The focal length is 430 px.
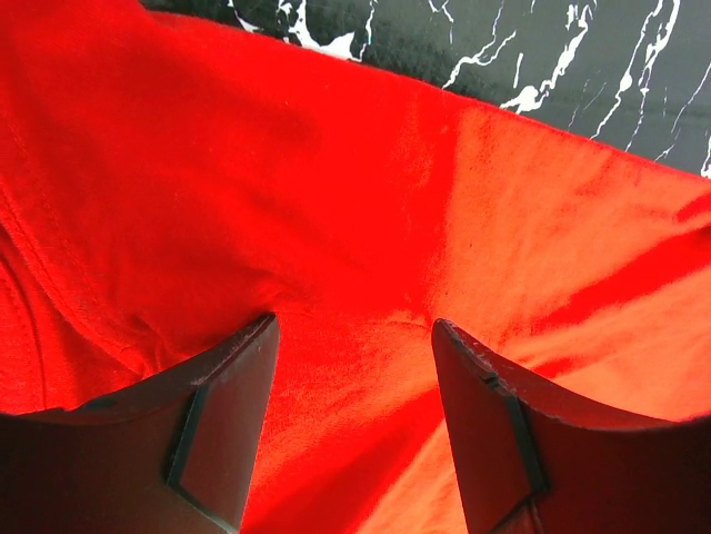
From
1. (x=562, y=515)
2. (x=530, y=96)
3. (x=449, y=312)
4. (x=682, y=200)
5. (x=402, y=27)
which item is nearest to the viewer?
(x=562, y=515)

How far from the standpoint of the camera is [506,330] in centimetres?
21.4

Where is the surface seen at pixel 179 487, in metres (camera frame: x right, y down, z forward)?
(-0.031, 0.037, 0.074)

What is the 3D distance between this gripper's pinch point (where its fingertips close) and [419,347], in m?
0.051

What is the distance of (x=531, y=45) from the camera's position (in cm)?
15.4

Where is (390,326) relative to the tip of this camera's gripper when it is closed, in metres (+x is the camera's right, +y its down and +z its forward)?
(0.015, 0.003, 0.025)

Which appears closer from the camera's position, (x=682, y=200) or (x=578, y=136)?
(x=578, y=136)

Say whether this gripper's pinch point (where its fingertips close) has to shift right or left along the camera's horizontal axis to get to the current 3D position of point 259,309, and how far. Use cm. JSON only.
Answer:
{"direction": "left", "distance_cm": 3.1}

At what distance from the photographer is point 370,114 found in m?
0.133

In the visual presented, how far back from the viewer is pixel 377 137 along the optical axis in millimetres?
137

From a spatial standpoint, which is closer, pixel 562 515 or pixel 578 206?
pixel 562 515

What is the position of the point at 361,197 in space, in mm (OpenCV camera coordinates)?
(1, -25, 145)

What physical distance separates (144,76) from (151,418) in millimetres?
84

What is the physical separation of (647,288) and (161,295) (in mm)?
264

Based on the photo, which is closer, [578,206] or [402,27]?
[402,27]

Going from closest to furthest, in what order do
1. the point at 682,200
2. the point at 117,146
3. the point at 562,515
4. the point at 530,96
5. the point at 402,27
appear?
the point at 562,515 → the point at 117,146 → the point at 402,27 → the point at 530,96 → the point at 682,200

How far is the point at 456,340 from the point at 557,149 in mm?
105

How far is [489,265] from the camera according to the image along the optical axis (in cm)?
18.8

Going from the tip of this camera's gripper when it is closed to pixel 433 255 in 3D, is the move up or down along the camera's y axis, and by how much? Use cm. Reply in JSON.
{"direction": "up", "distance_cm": 2.5}

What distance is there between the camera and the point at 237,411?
107 millimetres

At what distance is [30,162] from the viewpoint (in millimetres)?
104

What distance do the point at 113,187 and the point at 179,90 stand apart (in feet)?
0.101

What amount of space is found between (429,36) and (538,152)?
0.222ft

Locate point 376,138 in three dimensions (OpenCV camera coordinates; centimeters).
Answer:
(0.6, -4.2, 13.8)

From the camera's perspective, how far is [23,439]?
0.044m

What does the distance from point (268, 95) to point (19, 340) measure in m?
0.097

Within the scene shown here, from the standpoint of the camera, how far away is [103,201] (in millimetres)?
114
